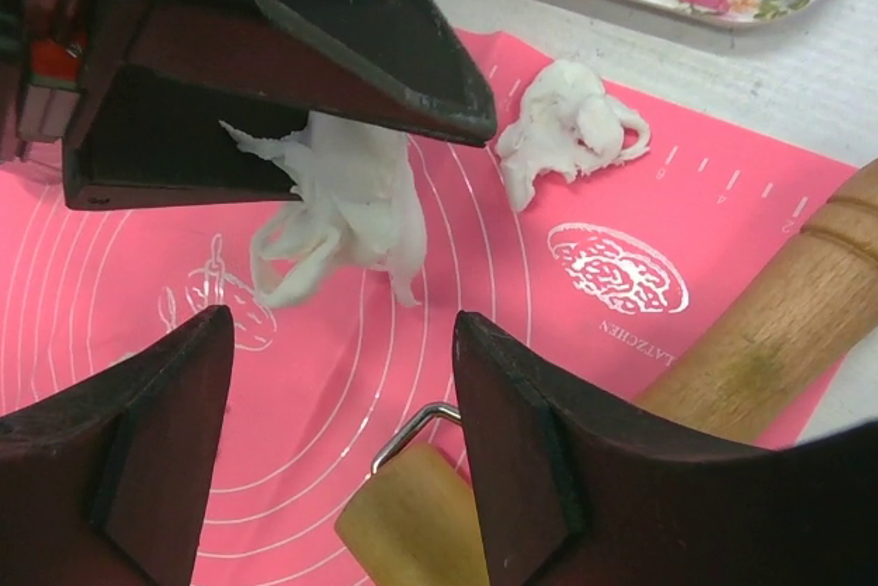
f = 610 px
> Moving from the rolling pin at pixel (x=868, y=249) to the dumpling wrapper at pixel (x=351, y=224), does the horizontal pixel coordinate increase?
No
> If the rolling pin is struck on the side facing toward the dumpling wrapper, which way does it get knocked from the camera's view, left or right?
Right
